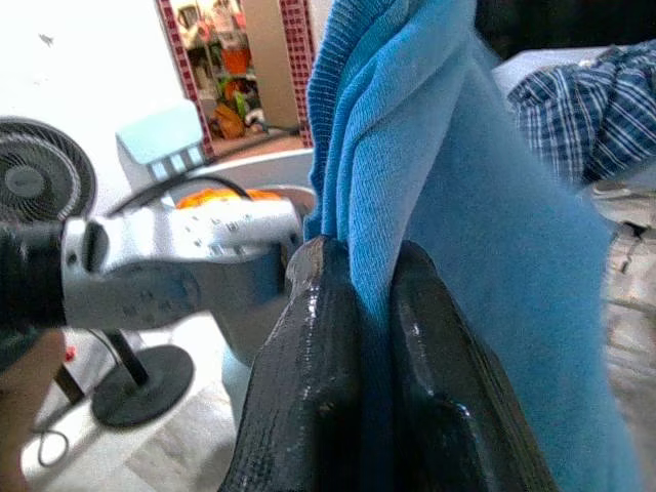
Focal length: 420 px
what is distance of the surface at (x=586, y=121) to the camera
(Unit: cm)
51.3

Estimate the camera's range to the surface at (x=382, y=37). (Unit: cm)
8.3

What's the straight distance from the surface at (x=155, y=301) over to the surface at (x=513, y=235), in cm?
19.4

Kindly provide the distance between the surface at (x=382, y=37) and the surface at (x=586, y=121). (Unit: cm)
54.1

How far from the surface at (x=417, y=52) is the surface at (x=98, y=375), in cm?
115.6

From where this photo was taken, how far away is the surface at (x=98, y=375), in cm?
101.7

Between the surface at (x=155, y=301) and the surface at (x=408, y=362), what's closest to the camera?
surface at (x=408, y=362)

